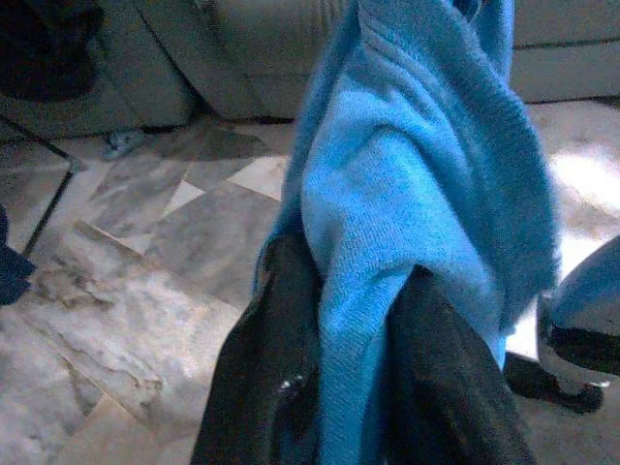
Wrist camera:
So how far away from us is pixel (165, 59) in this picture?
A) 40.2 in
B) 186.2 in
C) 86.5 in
A
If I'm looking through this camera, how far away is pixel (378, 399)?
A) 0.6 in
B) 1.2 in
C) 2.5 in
C
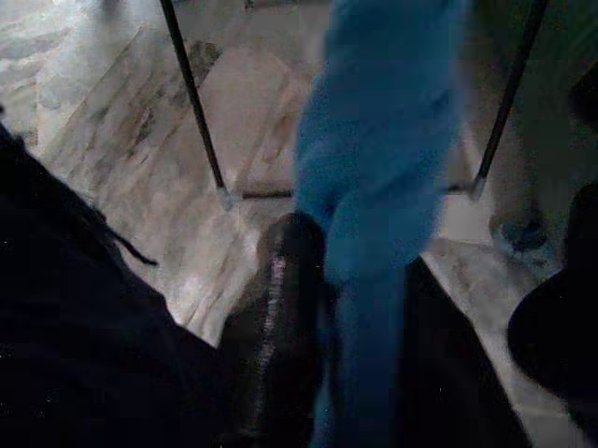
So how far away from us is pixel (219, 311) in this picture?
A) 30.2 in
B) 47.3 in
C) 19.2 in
A
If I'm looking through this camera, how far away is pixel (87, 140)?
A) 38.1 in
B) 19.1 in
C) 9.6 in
A
